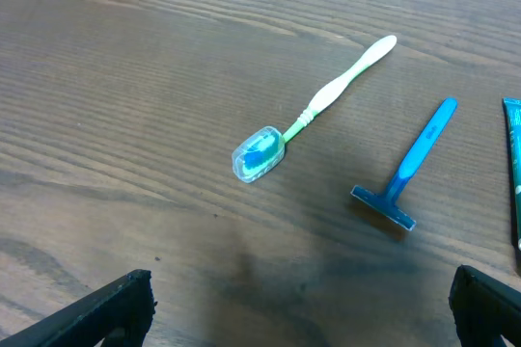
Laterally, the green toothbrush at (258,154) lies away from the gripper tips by 1 inch left.
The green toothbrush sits 8 inches from the camera.
